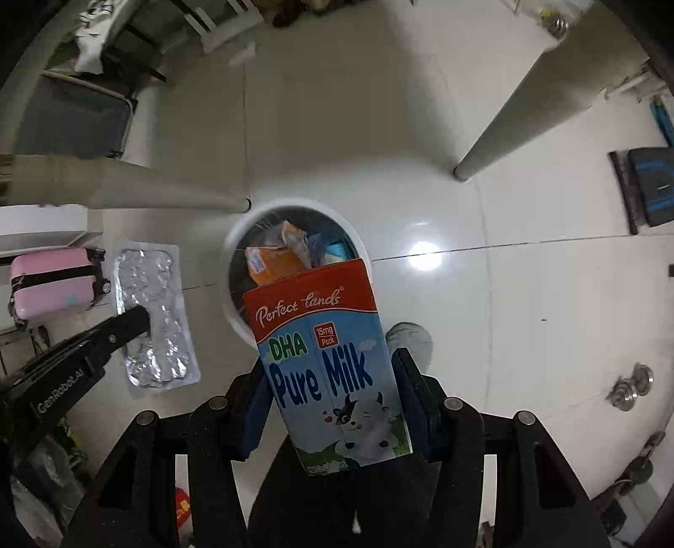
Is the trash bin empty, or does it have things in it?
It has things in it

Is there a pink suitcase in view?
Yes, on the left side

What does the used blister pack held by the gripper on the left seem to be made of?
It seems to be made of clear plastic and silver foil.

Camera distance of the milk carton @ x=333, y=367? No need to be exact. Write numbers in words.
Four inches.

